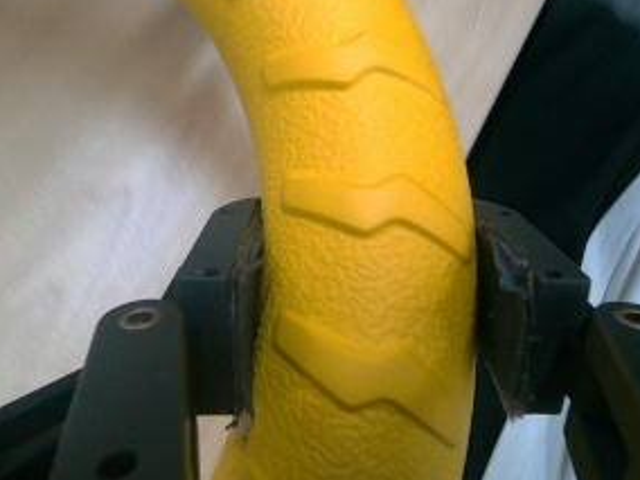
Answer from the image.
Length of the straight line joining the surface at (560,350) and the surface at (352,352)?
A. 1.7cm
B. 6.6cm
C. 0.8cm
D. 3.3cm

D.

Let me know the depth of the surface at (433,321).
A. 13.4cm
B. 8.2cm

B.

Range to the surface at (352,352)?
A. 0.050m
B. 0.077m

B.

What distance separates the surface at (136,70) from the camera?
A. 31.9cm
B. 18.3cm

B.

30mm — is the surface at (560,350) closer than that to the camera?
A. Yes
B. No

B.

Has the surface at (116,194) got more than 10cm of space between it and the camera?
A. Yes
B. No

A.

